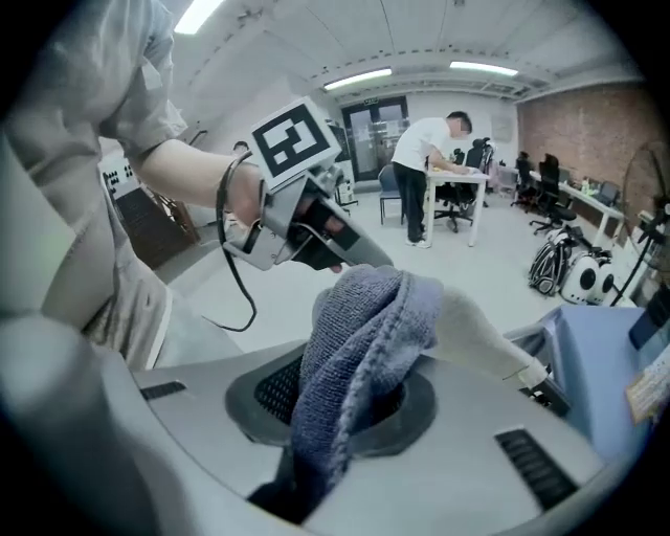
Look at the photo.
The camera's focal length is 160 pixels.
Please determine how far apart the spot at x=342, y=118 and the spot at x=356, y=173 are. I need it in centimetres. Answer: 187
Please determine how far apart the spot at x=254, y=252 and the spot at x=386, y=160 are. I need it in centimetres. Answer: 563
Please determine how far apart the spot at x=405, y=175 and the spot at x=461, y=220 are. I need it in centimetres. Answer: 149
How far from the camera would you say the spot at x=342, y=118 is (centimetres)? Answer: 396
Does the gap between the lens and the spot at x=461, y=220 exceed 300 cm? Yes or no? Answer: no
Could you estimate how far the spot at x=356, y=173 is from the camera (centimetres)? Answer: 512
